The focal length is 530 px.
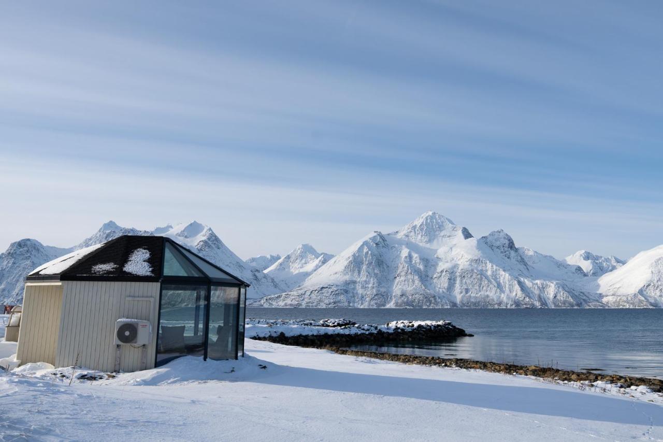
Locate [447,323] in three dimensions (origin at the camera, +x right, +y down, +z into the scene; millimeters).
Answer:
(15805, 13940, 72250)

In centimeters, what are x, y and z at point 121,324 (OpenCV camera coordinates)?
(-564, 277, 1428)

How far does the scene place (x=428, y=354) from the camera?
129ft

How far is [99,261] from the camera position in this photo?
15664 millimetres

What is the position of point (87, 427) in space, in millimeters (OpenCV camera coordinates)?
(-3474, 2939, 7578)

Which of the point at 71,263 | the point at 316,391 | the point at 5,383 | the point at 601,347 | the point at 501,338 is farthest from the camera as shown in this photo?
the point at 501,338

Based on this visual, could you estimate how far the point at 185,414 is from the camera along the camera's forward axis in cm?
915

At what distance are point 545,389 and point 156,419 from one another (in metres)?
12.1

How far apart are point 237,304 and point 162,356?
326 cm

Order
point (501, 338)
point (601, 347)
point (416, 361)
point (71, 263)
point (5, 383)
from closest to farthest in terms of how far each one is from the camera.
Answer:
point (5, 383)
point (71, 263)
point (416, 361)
point (601, 347)
point (501, 338)

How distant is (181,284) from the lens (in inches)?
600

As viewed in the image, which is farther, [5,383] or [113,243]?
[113,243]

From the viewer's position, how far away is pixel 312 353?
2686cm

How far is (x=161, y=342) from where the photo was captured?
1505 cm

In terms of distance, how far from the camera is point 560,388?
54.3 feet

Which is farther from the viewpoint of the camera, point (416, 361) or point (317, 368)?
point (416, 361)

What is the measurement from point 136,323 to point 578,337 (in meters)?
56.4

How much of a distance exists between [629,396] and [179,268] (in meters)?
14.6

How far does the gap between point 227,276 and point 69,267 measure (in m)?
4.56

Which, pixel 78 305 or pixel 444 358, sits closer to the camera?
pixel 78 305

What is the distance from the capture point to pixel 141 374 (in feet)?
45.3

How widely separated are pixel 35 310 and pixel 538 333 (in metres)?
60.6

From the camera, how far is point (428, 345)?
49.5 meters
